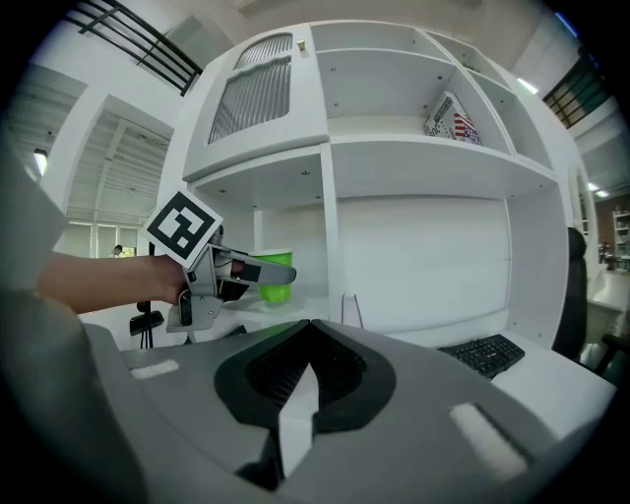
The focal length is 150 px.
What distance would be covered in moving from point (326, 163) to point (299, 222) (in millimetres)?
329

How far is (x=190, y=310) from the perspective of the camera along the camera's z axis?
0.140 meters

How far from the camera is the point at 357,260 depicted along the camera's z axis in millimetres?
434

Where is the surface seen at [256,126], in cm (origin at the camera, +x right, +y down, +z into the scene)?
(-9.6, -20.4, 19.5)

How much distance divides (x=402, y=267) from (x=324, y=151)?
1.253 feet

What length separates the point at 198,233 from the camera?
12.6cm

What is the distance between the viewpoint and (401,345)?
0.219ft

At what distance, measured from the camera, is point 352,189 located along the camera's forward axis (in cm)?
36.5

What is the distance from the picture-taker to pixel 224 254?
0.153 m

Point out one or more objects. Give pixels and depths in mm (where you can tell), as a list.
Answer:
- cup (276, 292): 214 mm
- keyboard (483, 353)
- magazine (448, 116)

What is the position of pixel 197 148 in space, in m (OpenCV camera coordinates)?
(-0.238, -0.207, 0.220)

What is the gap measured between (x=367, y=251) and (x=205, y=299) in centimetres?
40.5

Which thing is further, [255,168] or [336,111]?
[336,111]

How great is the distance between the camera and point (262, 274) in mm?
178

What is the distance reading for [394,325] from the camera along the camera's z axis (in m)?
0.407

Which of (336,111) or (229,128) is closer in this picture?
(229,128)

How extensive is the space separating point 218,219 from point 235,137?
0.583 ft

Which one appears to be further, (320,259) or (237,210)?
(320,259)
